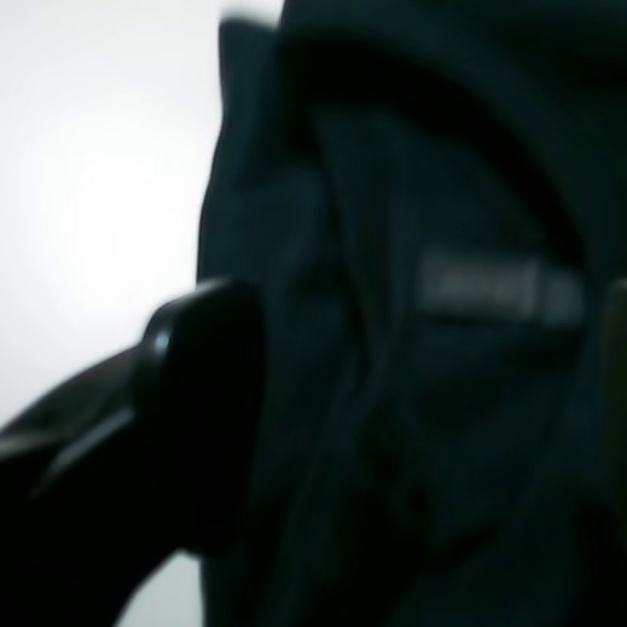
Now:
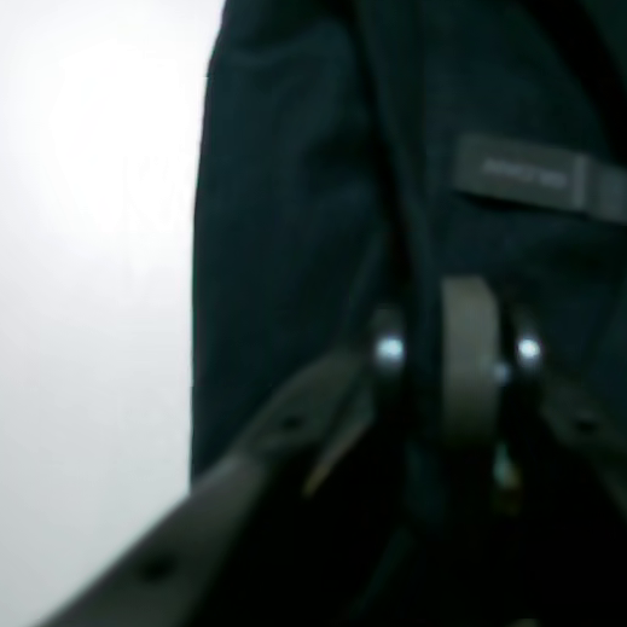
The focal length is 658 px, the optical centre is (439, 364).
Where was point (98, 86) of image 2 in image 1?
[101, 211]
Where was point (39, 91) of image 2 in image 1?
[48, 221]
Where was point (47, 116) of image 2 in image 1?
[57, 243]
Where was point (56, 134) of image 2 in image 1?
[65, 259]
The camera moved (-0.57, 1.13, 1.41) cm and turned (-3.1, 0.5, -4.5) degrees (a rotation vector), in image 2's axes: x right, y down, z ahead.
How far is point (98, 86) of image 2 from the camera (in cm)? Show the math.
Same point in image 1: (101, 211)
Lens distortion: small
Without the rotation = (101, 211) rotated by (3.1, -0.5, 4.5) degrees = (103, 145)
Shift in y = 145 − 86 = 59 px
Pixels from centre = 145 − 364 = -219 px
Depth = (focal length × move down − pixels from centre × move ahead) / shift = (658 × 1.13 − (-219) × 1.41) / 59 = (743.54 − (-308.79)) / 59 = 1052.33 / 59 = 17.8 cm
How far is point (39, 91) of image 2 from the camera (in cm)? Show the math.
Same point in image 1: (48, 221)
Lens distortion: small
Without the rotation = (48, 221) rotated by (3.1, -0.5, 4.5) degrees = (48, 151)
Shift in y = 151 − 91 = 60 px
Pixels from centre = 151 − 364 = -213 px
Depth = (focal length × move down − pixels from centre × move ahead) / shift = (658 × 1.13 − (-213) × 1.41) / 60 = (743.54 − (-300.33)) / 60 = 1043.87 / 60 = 17.4 cm
